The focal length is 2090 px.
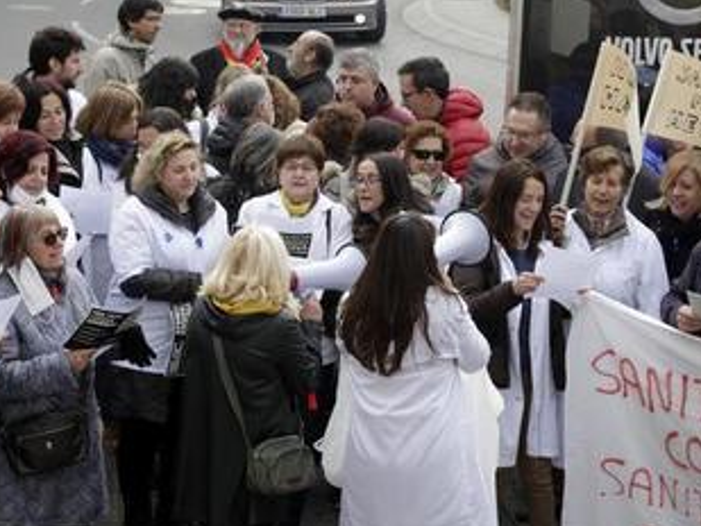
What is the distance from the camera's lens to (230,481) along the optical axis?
7297 millimetres

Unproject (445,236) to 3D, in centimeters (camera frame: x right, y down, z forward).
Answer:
(38, -10, 838)

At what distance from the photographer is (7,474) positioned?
751cm

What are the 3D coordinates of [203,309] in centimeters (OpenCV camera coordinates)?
(-51, 16, 731)

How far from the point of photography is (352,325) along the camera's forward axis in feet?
23.2

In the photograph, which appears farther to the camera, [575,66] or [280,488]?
[575,66]

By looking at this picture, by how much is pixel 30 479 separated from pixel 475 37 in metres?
20.0

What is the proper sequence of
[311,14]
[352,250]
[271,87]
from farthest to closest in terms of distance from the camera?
[311,14]
[271,87]
[352,250]

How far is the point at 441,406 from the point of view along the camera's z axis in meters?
7.11

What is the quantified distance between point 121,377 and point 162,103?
240 cm

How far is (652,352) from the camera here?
778 centimetres

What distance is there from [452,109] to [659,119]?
170 cm

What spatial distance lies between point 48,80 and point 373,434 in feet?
13.6

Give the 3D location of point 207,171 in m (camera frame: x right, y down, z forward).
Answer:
(-0.68, -0.44, 9.94)

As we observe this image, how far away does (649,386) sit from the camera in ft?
25.5

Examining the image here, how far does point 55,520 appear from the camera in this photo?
24.8ft

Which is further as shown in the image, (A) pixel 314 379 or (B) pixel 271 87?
(B) pixel 271 87

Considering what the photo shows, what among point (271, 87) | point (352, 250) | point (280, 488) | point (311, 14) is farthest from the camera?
point (311, 14)

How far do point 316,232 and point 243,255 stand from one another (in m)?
1.68

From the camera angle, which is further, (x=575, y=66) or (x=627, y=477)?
(x=575, y=66)

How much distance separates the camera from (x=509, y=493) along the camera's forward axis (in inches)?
389

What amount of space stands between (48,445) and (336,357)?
1.97 m

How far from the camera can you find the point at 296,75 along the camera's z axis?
471 inches
